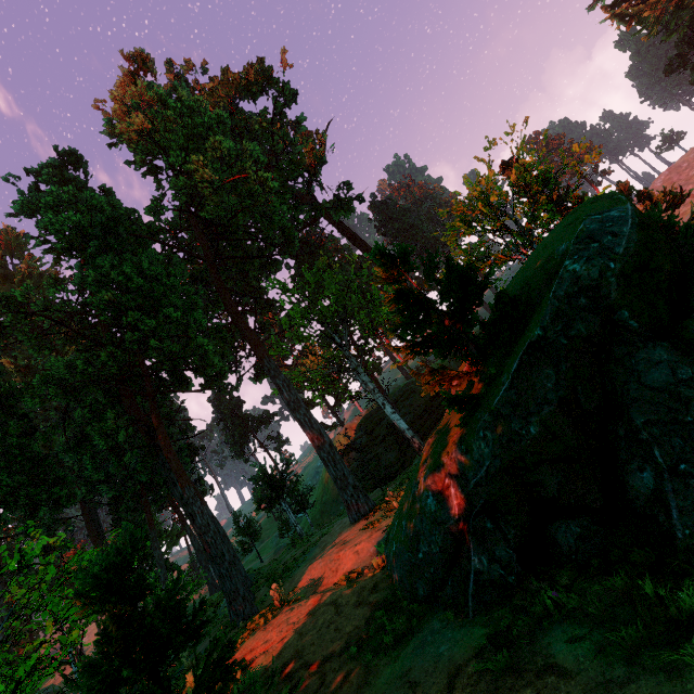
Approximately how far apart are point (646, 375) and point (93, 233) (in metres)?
28.0

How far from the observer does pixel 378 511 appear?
16.7 meters

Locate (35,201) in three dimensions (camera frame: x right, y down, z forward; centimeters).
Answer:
(-2336, -1093, 2600)

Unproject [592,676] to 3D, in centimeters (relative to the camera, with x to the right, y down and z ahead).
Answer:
(220, 295, 311)

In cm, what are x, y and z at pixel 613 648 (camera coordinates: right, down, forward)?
(249, 282, 324)

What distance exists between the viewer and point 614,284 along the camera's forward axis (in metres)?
5.30

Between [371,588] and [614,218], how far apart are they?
9.50 meters

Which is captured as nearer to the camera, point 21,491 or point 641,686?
point 641,686

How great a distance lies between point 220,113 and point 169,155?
5.11 metres

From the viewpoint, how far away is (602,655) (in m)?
3.14

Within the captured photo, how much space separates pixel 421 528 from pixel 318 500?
3750 centimetres

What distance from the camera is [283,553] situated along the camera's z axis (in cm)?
2673

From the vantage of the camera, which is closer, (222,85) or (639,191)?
(639,191)

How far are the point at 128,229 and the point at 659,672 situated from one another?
30977mm

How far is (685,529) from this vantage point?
3.84 meters

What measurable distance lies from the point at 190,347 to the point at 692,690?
2054cm

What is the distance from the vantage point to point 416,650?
525cm

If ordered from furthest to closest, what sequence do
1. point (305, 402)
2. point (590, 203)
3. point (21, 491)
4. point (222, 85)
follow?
point (305, 402)
point (222, 85)
point (21, 491)
point (590, 203)

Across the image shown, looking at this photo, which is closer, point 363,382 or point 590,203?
point 590,203

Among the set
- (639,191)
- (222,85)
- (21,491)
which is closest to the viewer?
(21,491)

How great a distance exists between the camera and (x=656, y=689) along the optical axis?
274 cm

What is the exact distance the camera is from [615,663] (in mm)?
3109

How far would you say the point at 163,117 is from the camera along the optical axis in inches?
1053
